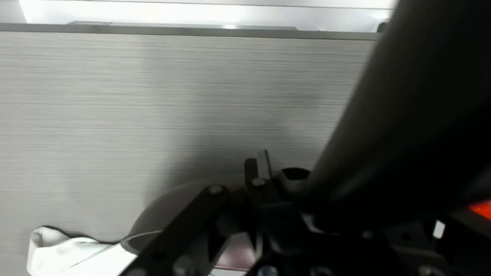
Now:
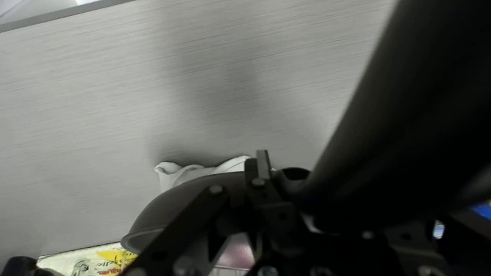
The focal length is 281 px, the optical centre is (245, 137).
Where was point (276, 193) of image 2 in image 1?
on the gripper
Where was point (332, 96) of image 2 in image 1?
hidden
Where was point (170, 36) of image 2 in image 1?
[66, 82]
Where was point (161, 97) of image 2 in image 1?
[47, 148]
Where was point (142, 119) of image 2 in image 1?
[20, 169]
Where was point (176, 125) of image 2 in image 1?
[64, 185]
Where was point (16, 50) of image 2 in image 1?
out of view
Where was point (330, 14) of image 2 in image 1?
[261, 100]
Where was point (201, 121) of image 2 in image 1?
[96, 186]
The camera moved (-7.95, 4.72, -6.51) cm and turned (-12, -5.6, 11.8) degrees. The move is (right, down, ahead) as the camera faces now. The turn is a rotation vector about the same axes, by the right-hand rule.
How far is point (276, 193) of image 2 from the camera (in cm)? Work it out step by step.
Match in image 1: it moves with the camera, so can't triangulate
Depth by eye ≈ 11.9 cm
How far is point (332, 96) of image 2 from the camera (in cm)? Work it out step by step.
Match in image 1: hidden, so can't triangulate
Depth by eye ≈ 46.1 cm
